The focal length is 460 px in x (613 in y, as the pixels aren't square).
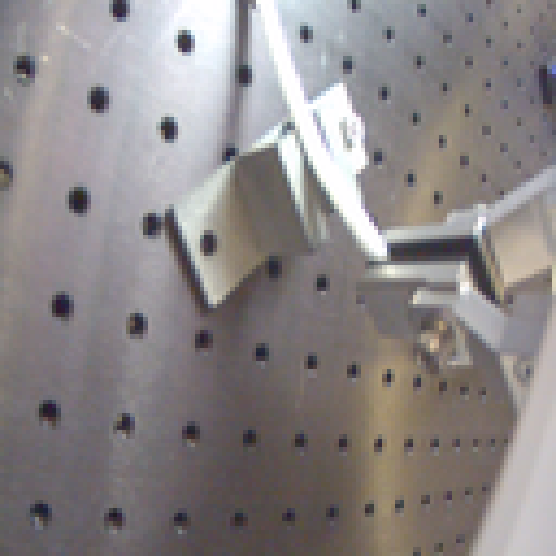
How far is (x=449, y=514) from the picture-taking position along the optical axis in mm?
258

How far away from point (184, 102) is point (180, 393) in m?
0.074

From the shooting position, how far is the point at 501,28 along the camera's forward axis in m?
0.285

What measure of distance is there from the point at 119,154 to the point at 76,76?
0.024 meters

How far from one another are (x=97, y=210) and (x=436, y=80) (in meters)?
0.187

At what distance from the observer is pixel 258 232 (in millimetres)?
164

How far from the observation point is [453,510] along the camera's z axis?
0.854ft

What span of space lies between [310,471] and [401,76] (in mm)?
149

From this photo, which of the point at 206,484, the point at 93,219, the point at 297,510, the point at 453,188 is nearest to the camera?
the point at 93,219

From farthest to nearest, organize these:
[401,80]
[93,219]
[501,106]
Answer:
[501,106] → [401,80] → [93,219]

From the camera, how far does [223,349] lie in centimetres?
16.1

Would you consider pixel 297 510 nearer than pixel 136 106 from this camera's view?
No

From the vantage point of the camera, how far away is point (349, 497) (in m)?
0.203

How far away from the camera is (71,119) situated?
4.95 inches

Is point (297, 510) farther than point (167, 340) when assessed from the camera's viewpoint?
Yes

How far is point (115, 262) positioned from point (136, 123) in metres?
0.034

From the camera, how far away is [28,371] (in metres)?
0.120

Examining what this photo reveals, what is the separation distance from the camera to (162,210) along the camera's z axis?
145mm

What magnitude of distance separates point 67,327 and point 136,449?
38mm

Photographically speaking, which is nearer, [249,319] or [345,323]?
[249,319]

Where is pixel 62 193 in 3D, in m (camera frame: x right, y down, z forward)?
(-0.066, -0.020, 0.125)

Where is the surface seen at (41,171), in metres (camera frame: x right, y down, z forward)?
(-0.071, -0.024, 0.121)

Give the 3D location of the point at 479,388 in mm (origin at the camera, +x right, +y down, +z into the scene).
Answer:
(126, 52, 271)
